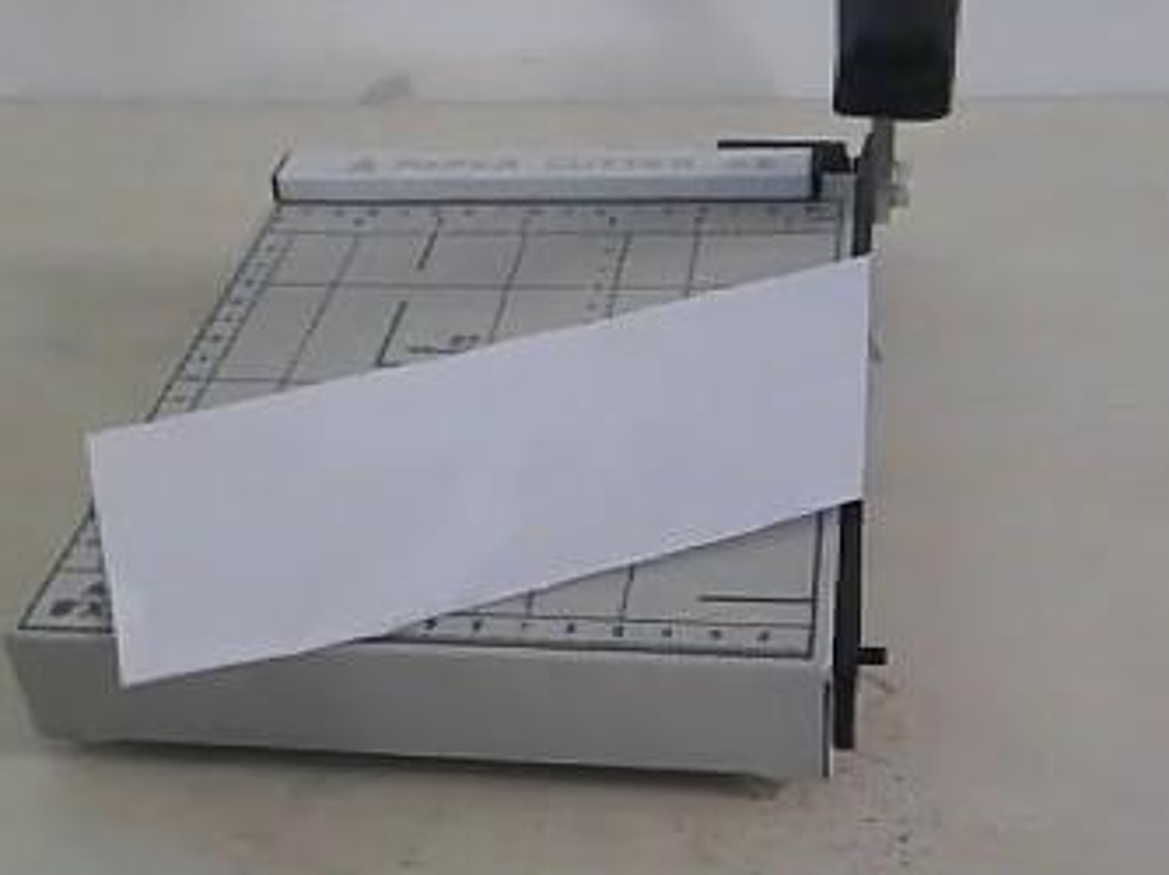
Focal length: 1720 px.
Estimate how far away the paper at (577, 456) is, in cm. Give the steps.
Actual size ≈ 18.1 cm
Edge pixels: (106, 565), (867, 390)
Apparent size = sqrt((867 - 106)^2 + (565 - 390)^2) = 781 px
Depth = focal length * actual size / apparent size = 1720 * 18.1 / 781 = 39.9 cm
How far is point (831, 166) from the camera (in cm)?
51.5
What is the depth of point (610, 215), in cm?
50.6
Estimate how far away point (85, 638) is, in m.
0.368
